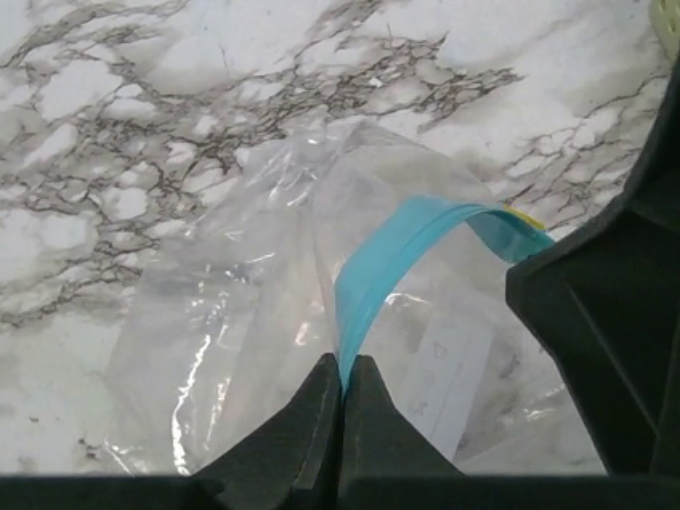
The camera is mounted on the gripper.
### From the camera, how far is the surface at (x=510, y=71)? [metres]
0.393 metres.

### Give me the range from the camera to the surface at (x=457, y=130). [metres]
I'd say 0.385 metres.

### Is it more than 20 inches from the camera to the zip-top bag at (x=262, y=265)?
no

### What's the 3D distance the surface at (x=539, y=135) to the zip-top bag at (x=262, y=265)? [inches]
About 7.2 inches, straight-line.

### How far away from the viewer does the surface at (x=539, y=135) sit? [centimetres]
About 37.6 centimetres from the camera.

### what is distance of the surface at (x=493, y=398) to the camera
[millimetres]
About 332 millimetres.

